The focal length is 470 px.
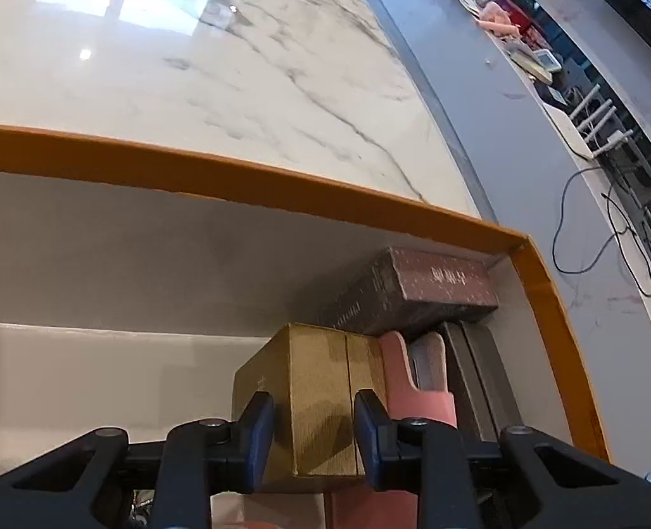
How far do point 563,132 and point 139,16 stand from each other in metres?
1.19

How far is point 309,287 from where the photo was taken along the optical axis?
19.9 centimetres

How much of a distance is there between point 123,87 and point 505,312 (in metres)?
0.27

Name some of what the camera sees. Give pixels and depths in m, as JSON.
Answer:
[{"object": "marble bench", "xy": [138, 37], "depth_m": 0.321}, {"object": "orange-rimmed storage box", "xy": [201, 170], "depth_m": 0.127}, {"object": "tan carton", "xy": [308, 398], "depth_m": 0.164}]

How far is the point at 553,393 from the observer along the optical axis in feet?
0.60

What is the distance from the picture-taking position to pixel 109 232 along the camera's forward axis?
0.14 metres

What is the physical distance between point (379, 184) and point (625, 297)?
90.3 cm

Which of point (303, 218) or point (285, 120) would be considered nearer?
point (303, 218)

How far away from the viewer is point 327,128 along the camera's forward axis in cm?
37.8

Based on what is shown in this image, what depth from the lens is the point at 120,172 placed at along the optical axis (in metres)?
0.12

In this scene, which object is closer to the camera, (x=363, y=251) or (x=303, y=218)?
(x=303, y=218)

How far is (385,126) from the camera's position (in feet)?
1.42

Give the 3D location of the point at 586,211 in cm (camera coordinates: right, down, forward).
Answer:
(66.7, -14.1, 107.5)

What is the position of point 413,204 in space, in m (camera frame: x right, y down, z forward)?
(0.031, -0.021, 0.165)

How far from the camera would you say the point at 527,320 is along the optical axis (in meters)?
0.20

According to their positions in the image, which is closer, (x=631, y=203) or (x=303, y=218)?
(x=303, y=218)

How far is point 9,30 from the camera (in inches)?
10.08

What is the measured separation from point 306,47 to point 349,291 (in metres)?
0.33
